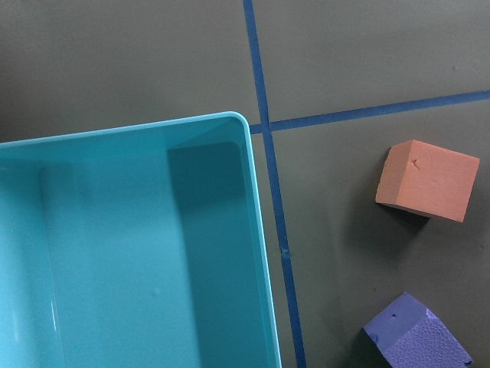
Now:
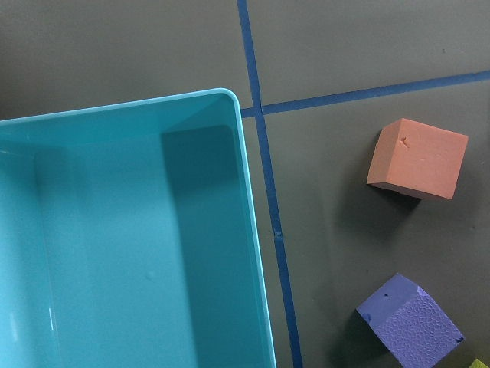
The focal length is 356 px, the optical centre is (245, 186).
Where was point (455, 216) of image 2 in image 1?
[464, 235]
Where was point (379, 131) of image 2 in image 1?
[388, 149]
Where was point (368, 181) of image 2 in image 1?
[377, 200]
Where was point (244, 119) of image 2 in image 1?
[252, 136]
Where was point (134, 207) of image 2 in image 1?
[140, 224]
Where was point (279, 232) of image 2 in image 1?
[286, 250]
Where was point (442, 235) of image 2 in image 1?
[451, 254]
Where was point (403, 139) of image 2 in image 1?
[414, 161]
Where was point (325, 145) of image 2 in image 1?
[333, 162]
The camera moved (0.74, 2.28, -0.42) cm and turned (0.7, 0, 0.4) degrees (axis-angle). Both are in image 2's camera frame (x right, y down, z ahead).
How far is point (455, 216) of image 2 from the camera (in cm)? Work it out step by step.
Match in image 1: (464, 235)
Lens distortion: small
Without the rotation = (464, 235) rotated by (-0.7, 0, -0.4) degrees = (465, 238)
Shift in y = 238 - 216 = 22 px
Pixels from centre = 238 - 186 = 52 px
Depth = (focal length × move down - pixels from centre × move ahead) / shift = (356 × 2.28 - 52 × (-0.42)) / 22 = (811.68 - (-21.84)) / 22 = 833.52 / 22 = 37.9 cm
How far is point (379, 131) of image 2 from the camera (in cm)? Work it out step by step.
Match in image 1: (388, 149)
Lens distortion: small
Without the rotation = (388, 149) rotated by (-0.7, 0, -0.4) degrees = (388, 152)
Shift in y = 152 - 131 = 21 px
Pixels from centre = 152 - 186 = -34 px
Depth = (focal length × move down - pixels from centre × move ahead) / shift = (356 × 2.28 - (-34) × (-0.42)) / 21 = (811.68 - 14.28) / 21 = 797.4 / 21 = 38.0 cm
